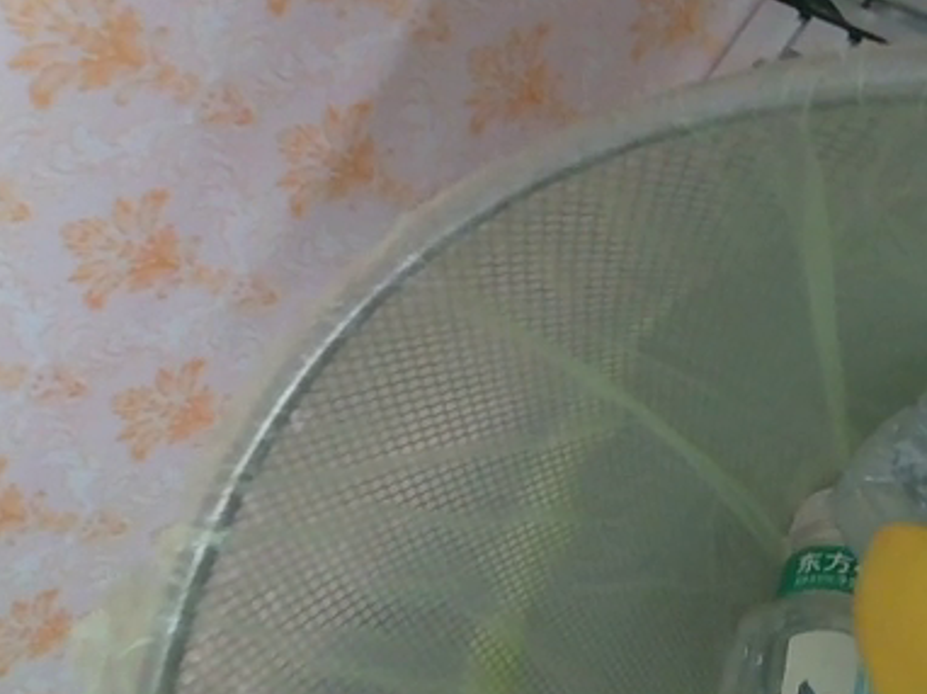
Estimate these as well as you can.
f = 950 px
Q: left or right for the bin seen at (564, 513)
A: Right.
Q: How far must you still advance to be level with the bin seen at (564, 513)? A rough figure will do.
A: 5in.
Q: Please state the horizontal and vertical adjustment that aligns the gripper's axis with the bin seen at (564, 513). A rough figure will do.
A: 2in right / 4in down.
